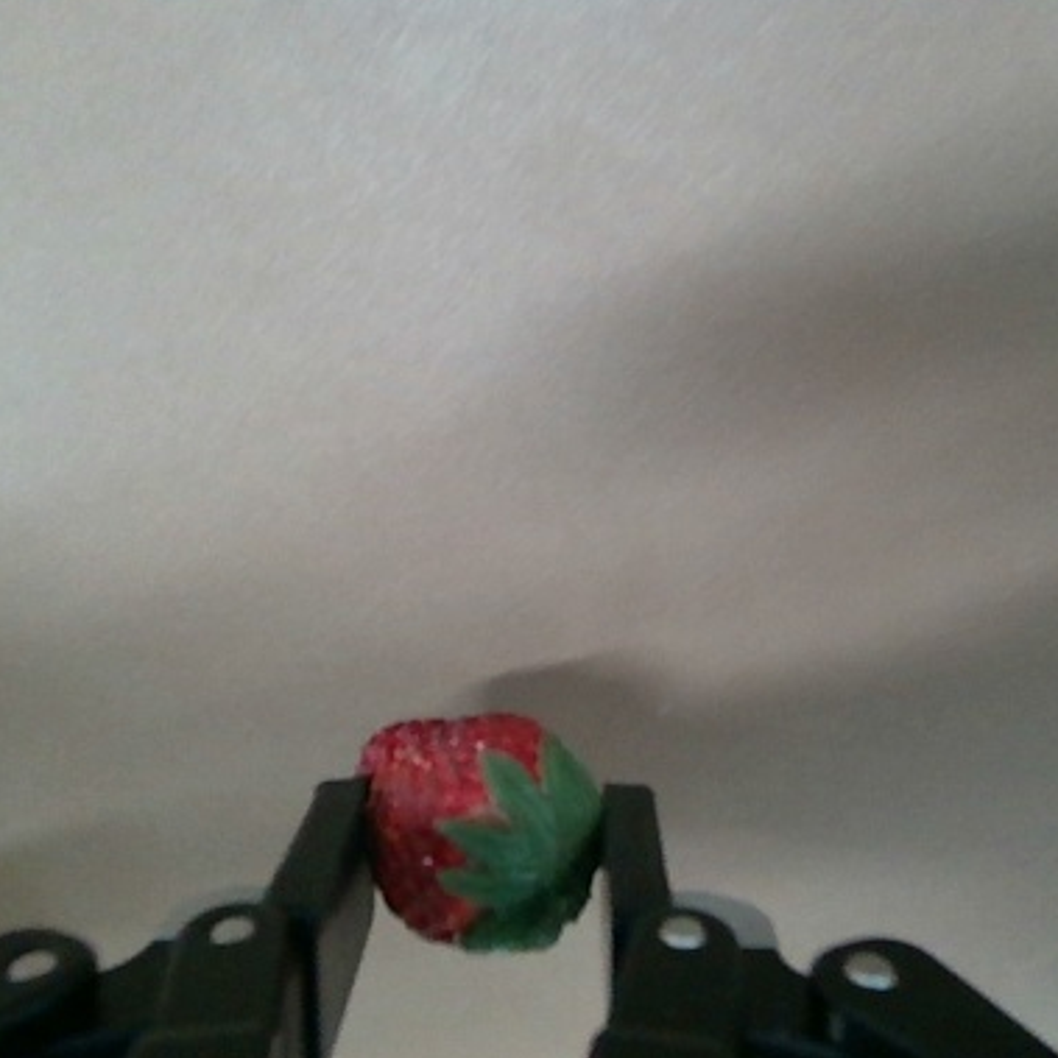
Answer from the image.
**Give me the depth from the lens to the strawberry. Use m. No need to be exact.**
About 0.14 m.

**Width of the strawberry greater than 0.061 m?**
No.

